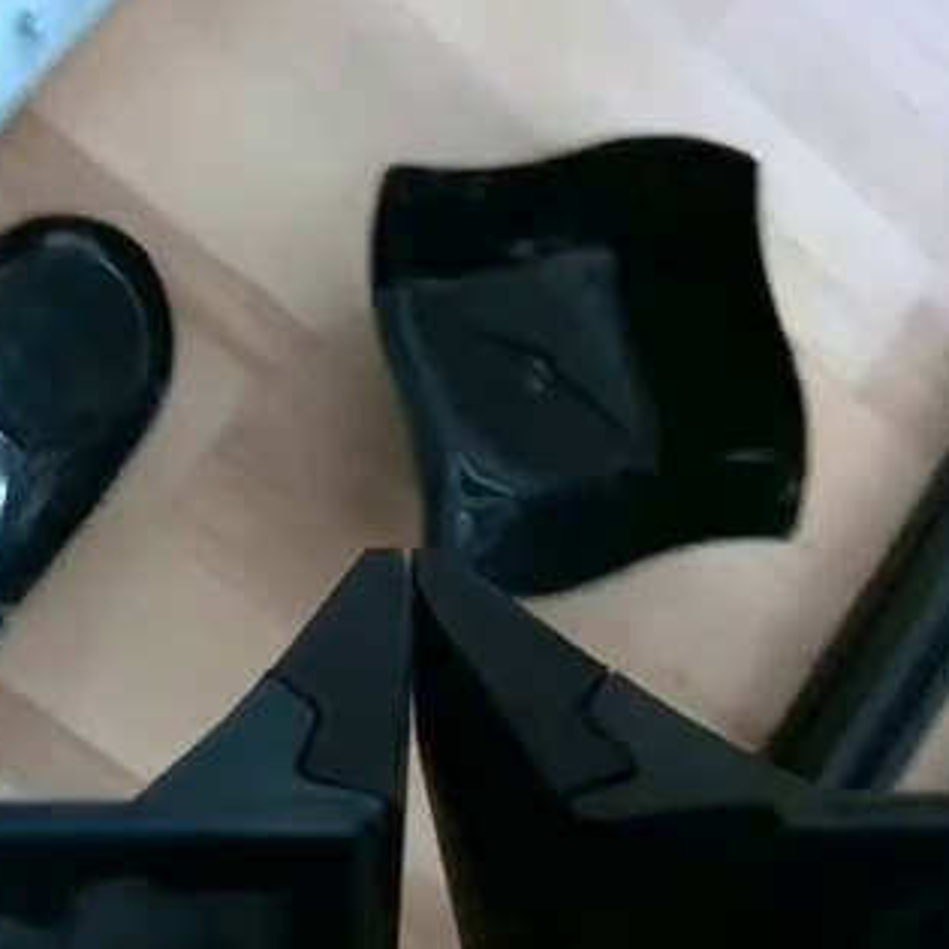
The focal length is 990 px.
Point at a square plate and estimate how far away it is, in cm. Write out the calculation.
Pixel: (585, 366)
Opposite edges: (549, 158), (631, 565)
Size in the image = sqrt((631 - 549)**2 + (565 - 158)**2) = 415 px
Physical size ~ 8.8 cm
Depth = focal length * physical size / size in the image = 990 * 8.8 / 415 = 21.0 cm
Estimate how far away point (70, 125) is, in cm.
21.2
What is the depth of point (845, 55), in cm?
24.8
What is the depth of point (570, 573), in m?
0.209
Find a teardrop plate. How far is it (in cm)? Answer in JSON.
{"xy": [43, 378], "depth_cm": 19.5}
